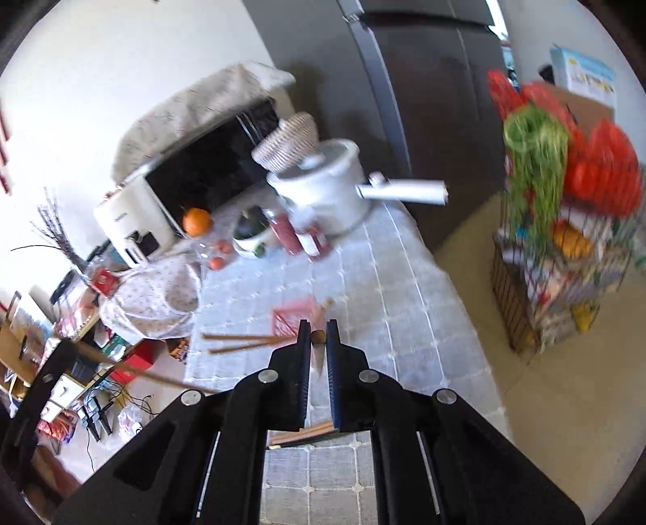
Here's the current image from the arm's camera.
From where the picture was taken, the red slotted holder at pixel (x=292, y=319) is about 0.414 meters away.
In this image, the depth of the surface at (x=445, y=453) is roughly 0.046 meters.
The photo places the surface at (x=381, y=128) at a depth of 0.601 meters.
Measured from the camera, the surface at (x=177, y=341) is 0.874 meters away.
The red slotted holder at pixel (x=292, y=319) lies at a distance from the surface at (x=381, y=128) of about 0.555 meters.
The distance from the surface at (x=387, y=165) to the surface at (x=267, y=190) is 0.397 meters.
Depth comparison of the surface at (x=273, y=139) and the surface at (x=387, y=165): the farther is the surface at (x=387, y=165).
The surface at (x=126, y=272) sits 0.740 meters from the camera.
